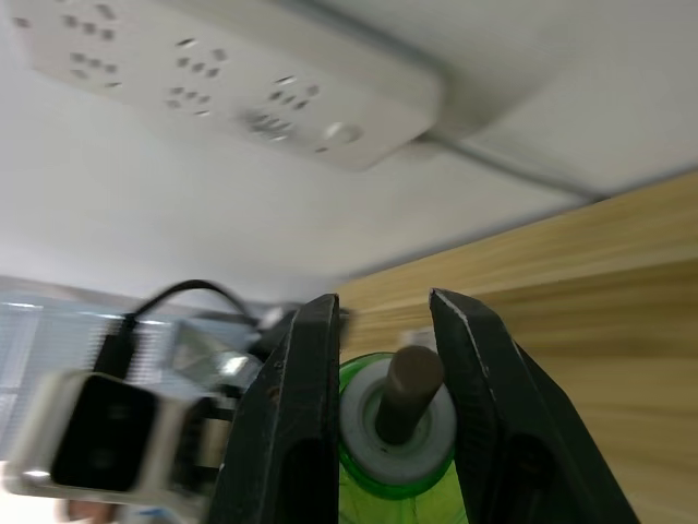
Give me the depth of point (370, 373).
Answer:
Point (370, 373) lies at roughly 8.0 centimeters from the camera.
how about point (585, 163), is it farther than 20 centimeters from the camera
(Y/N)
Answer:
Y
Is point (438, 259) located more distant from the camera compared to point (251, 110)? (Y/N)
Answer:
Y
Determine the distance from point (438, 259) to point (521, 249).
Answer:
Straight-line distance, point (438, 259) to point (521, 249): 12.1 centimeters.
distance from point (436, 33) to point (585, 163)?
Answer:
The distance of point (436, 33) from point (585, 163) is about 16.3 centimeters.
How far away from the viewer does point (521, 249) sit?
Answer:
The depth of point (521, 249) is 37.9 centimeters.
Tell me the distance between point (136, 56) and point (370, 373).
Answer:
Going straight from point (136, 56) to point (370, 373) covers 18.4 centimeters.
How far off is point (136, 56) from whoever took this picture?
Answer:
In camera coordinates, point (136, 56) has a depth of 18.6 centimeters.
